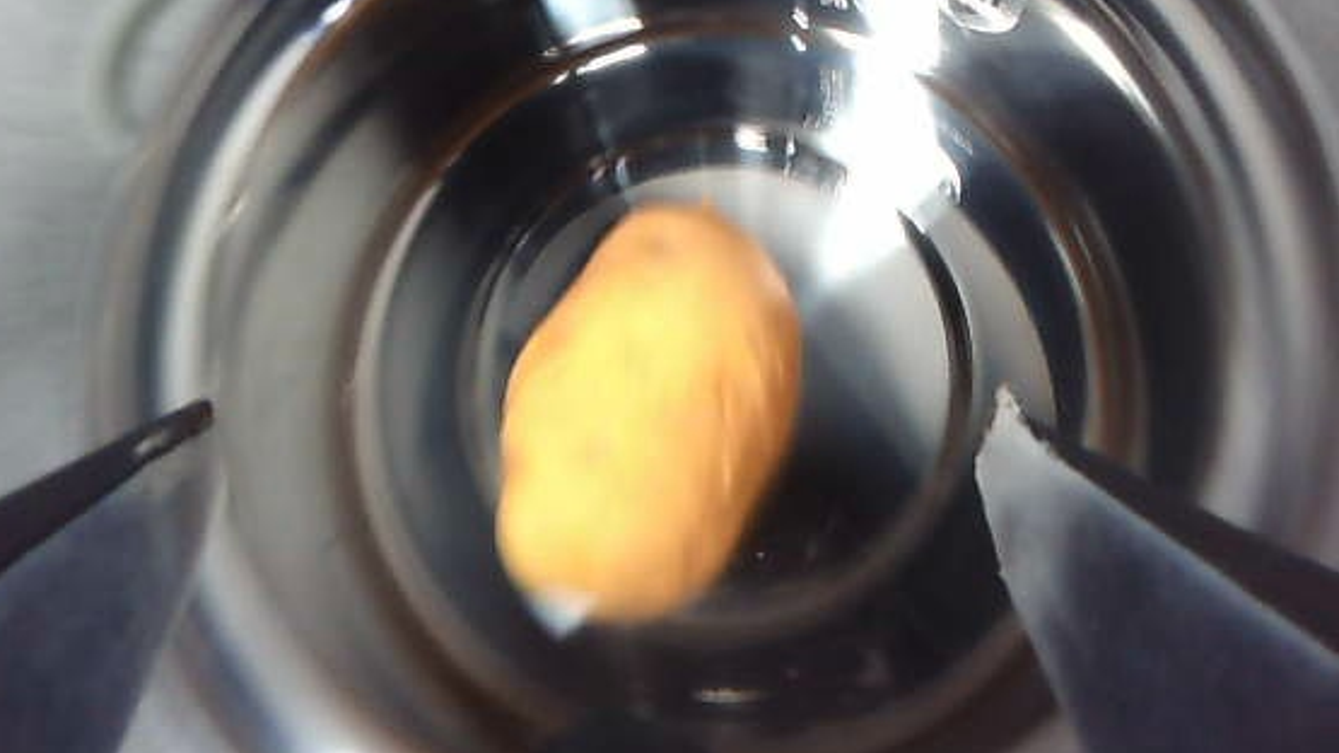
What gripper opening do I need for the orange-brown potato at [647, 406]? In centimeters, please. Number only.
6.3
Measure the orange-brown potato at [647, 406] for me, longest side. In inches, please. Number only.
3.7
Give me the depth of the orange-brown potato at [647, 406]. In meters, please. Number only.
0.225
